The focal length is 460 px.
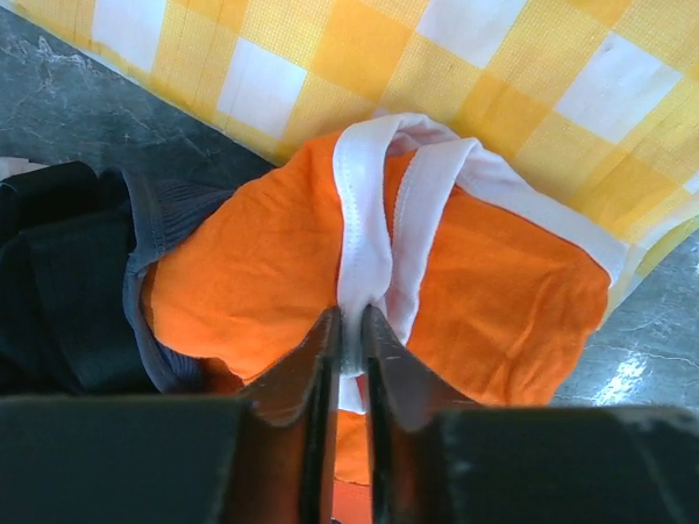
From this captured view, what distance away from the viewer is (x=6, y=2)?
0.522 ft

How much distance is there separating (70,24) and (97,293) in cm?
9.4

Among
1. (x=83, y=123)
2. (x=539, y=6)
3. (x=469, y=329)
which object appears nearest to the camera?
(x=539, y=6)

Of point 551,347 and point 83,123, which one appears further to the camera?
point 83,123

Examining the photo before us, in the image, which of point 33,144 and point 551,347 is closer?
point 551,347

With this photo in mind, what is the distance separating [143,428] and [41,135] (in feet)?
0.692

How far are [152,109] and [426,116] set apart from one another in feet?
0.352

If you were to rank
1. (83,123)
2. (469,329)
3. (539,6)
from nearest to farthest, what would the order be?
1. (539,6)
2. (469,329)
3. (83,123)

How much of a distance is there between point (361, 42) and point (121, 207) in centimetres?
9.8

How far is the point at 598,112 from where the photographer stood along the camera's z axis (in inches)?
5.58

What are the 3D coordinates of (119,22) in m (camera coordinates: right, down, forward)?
(-0.078, -0.081, 0.154)

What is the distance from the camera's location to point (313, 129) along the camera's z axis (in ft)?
0.534

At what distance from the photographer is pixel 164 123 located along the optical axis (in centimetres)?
18.1

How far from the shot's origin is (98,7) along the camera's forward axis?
6.02 inches

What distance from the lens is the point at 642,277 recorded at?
16.7 centimetres

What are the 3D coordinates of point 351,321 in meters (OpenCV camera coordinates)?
(0.001, 0.019, 0.145)

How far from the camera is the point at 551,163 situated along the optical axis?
15.4 centimetres

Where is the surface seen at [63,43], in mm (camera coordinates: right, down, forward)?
(-107, -82, 171)

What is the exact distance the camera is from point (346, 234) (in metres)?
0.141

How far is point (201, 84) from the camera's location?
16.1cm

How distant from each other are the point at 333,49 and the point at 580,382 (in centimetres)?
18.4

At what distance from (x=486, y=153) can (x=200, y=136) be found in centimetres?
11.0

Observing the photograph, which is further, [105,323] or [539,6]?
[105,323]
